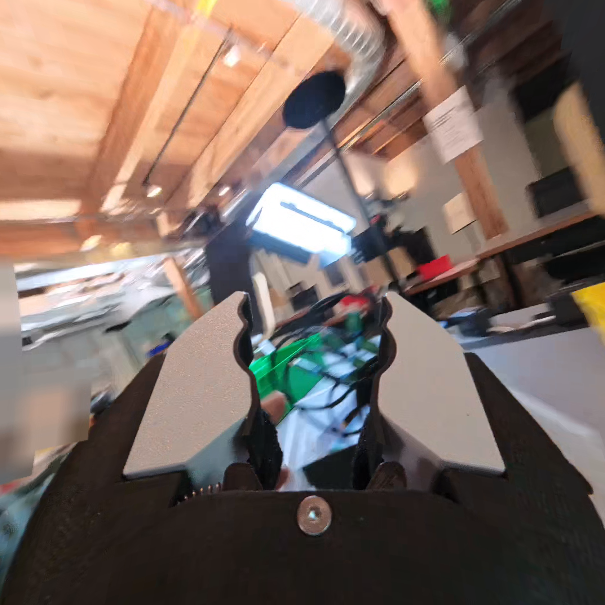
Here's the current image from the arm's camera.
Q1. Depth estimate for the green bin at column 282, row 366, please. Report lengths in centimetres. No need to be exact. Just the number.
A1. 62

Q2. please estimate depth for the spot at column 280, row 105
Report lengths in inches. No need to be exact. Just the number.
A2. 135

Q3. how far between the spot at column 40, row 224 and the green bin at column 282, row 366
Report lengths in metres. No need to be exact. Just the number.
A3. 5.28

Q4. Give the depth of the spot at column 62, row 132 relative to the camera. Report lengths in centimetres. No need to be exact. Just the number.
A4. 306

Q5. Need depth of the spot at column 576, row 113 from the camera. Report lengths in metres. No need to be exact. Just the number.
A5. 0.45

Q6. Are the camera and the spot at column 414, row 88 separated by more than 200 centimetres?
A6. Yep

